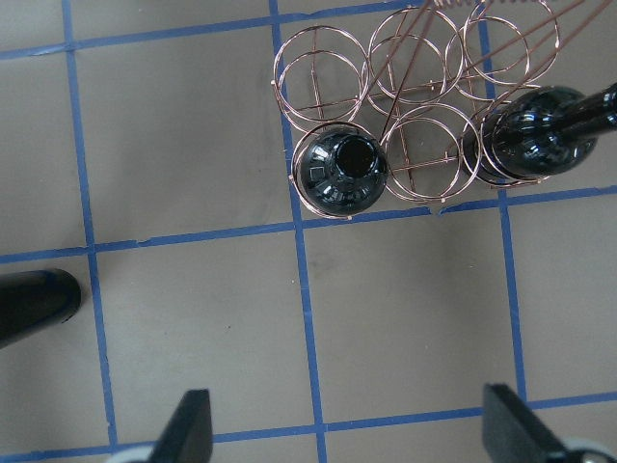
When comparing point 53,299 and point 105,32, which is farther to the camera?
point 105,32

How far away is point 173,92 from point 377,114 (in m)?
0.239

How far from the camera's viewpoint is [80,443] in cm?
52.8

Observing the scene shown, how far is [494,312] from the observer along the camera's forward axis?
1.694 feet

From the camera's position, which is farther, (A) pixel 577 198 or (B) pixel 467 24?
(A) pixel 577 198

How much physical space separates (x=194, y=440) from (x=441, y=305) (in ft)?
1.422

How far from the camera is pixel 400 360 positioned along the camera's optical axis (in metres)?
0.519

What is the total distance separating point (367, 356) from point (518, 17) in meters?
0.428

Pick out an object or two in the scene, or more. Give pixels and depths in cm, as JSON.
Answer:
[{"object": "basket", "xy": [415, 95], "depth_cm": 51.4}]

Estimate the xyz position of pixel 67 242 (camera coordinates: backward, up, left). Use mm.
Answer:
(-524, -16, 291)

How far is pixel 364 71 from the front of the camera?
1.683 feet

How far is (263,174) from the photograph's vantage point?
51.8 cm

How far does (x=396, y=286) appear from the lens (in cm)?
51.8

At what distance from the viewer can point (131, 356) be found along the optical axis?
20.67 inches

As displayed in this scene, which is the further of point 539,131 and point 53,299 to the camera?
point 53,299

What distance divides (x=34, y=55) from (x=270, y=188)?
319mm

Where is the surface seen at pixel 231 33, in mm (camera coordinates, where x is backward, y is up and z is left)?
(-515, 226, 96)

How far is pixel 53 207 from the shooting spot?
0.523 m
